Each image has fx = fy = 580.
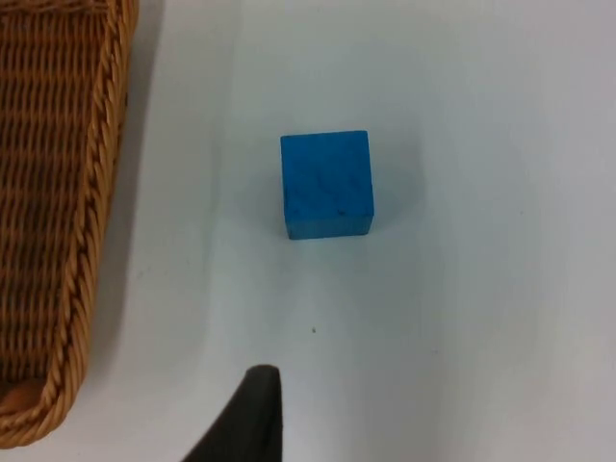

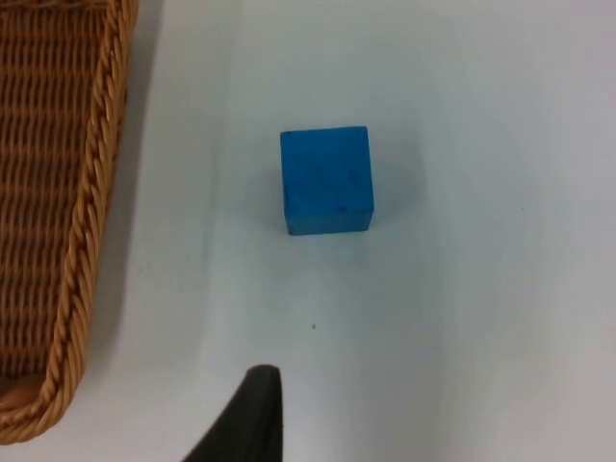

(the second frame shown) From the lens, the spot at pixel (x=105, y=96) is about 322 mm away.
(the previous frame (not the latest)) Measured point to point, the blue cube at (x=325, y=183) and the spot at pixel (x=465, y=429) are 162 mm apart.
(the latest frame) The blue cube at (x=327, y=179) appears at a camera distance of 319 mm.
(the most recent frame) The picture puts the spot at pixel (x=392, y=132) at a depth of 380 mm.
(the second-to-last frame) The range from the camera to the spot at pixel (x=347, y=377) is 346 mm.
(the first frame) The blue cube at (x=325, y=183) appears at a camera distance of 320 mm.
